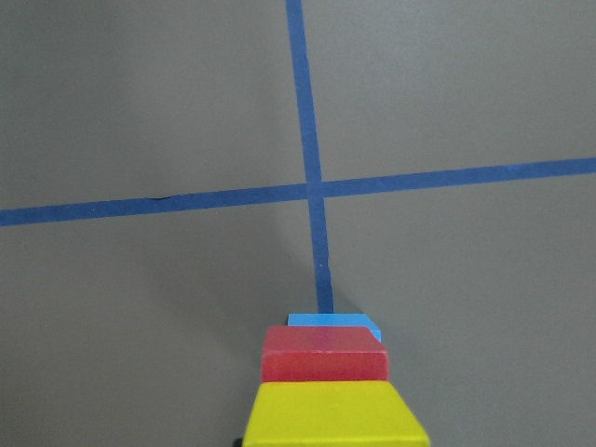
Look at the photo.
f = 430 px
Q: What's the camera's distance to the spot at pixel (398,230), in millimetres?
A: 269 mm
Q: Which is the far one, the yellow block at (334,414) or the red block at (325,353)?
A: The red block
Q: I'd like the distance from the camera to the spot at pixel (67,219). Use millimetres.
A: 266 mm
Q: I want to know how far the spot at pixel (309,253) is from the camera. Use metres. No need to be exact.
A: 0.27 m
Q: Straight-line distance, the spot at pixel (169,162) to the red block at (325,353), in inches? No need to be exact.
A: 6 in
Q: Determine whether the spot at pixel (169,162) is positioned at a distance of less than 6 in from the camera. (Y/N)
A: N
